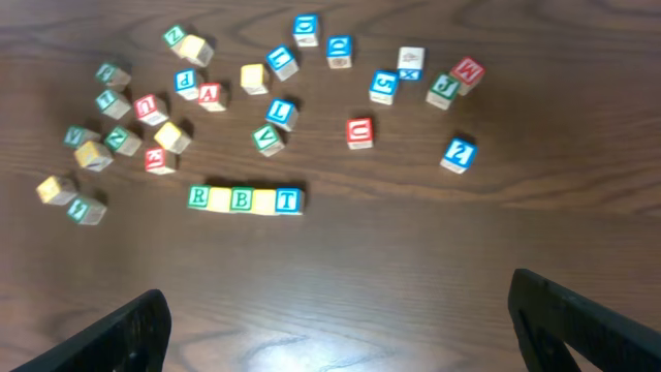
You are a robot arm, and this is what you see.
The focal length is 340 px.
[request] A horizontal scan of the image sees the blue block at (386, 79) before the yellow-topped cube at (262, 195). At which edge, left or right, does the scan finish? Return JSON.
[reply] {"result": "left"}
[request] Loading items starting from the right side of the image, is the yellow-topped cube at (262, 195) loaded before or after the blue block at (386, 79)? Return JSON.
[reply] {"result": "after"}
